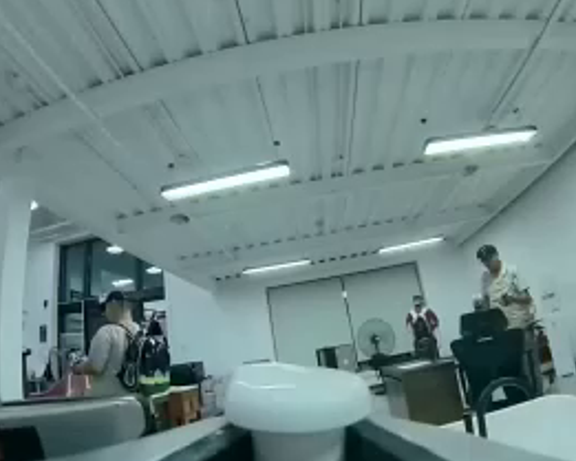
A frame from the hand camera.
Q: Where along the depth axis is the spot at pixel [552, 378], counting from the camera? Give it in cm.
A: 350.4 centimeters
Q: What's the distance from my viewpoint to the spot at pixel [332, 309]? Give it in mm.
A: 6266 millimeters
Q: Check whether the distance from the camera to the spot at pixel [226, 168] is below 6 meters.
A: yes
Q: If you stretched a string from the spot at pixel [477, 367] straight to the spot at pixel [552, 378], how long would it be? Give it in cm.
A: 281.7 centimeters
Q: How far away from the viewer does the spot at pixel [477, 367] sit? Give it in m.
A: 2.069 meters
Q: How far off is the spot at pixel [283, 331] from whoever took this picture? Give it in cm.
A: 633.2 centimeters
